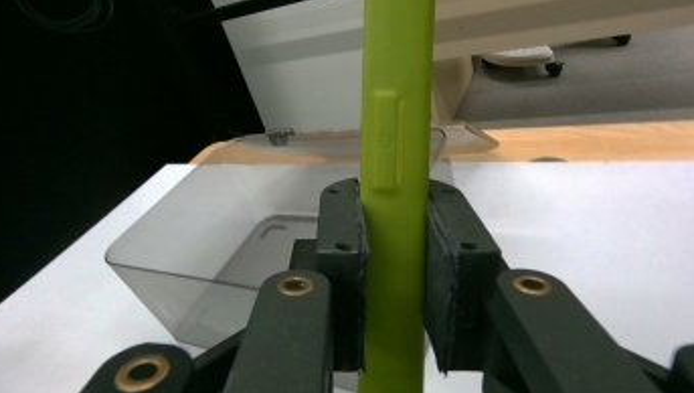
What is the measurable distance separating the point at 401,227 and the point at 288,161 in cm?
34.0

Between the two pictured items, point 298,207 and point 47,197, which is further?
point 47,197

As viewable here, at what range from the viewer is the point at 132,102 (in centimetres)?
149.4

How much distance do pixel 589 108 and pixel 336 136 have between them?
148.2cm

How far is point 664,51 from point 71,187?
2.204 metres

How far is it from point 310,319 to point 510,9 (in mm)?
1436

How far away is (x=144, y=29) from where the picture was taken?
4.916 ft

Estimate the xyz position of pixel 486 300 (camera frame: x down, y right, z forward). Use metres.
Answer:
(0.018, 0.024, 0.076)

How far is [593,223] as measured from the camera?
335mm

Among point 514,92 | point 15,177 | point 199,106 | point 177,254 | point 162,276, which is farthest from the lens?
point 514,92

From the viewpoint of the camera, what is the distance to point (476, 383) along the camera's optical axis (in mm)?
266

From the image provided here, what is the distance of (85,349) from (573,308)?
452 millimetres

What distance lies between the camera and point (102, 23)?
54.78 inches

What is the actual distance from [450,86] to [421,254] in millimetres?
1757

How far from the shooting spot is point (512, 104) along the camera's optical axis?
1.737 meters

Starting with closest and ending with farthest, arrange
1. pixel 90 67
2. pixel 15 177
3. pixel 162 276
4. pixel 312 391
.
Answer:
1. pixel 312 391
2. pixel 162 276
3. pixel 15 177
4. pixel 90 67

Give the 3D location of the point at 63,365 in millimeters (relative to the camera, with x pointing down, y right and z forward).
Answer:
(152, -254, 394)

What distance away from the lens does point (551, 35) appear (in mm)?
1287

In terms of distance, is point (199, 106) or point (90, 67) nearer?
point (90, 67)

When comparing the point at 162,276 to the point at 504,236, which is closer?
the point at 162,276

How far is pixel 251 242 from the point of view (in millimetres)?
455

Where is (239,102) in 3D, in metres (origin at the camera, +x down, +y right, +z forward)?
(-0.351, -0.399, 1.628)

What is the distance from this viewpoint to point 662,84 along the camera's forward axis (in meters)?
1.532
